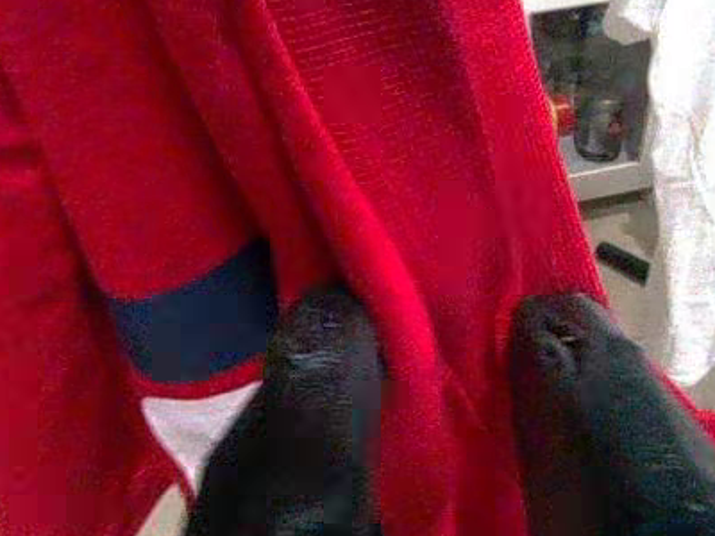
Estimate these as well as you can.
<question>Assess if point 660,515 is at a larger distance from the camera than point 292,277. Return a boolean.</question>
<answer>False</answer>
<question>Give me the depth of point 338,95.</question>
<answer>I'd say 87 mm.</answer>
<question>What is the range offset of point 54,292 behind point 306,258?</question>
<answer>32 mm behind.</answer>
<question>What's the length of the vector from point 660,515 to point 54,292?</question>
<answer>About 102 mm.</answer>
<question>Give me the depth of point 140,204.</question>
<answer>102 mm from the camera.</answer>
